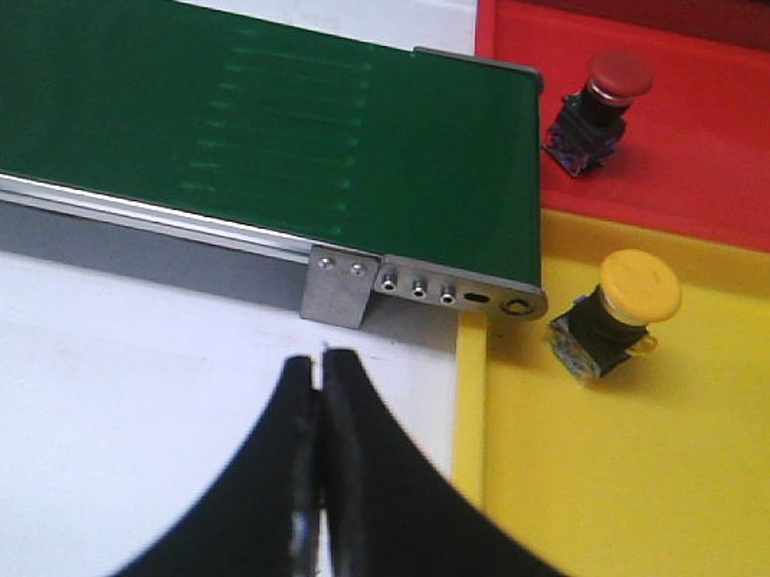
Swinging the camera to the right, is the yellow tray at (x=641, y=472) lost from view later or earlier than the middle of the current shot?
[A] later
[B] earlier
[A]
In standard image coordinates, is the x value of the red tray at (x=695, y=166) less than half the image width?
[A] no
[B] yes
[A]
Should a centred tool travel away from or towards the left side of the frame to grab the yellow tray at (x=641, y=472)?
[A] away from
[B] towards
[A]
